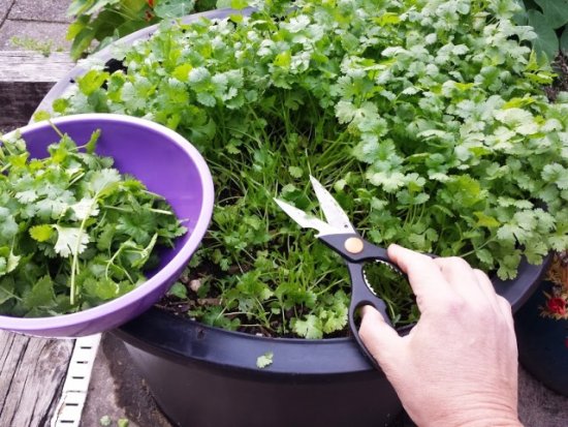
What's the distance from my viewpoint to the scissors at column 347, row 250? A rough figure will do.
~76 cm
